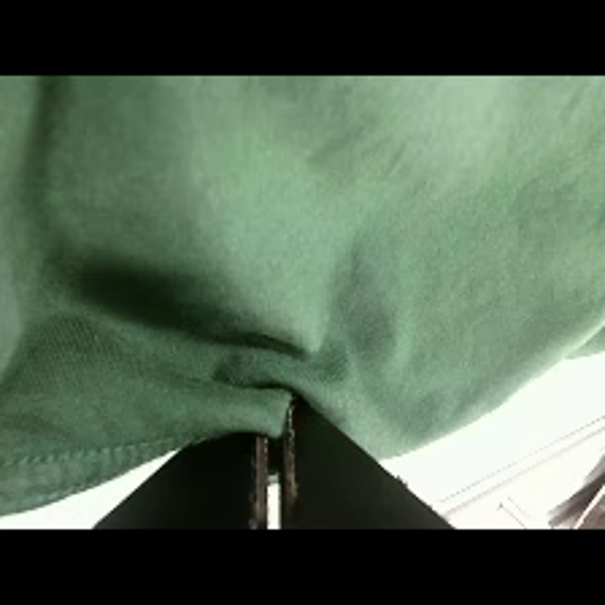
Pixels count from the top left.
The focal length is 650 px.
How far away from the viewer does the point at 471,495 sit (cm)?
34.9 cm
Estimate depth: the point at 433,479. Report lengths in cm.
30.5 cm
Tell me how far into the scene the point at 463,495 sits, measured from the camera. Report lengths in cm.
33.8 cm
Calculate the distance from the point at 433,479 to the point at 471,495. Report lengths in cm.
5.8 cm
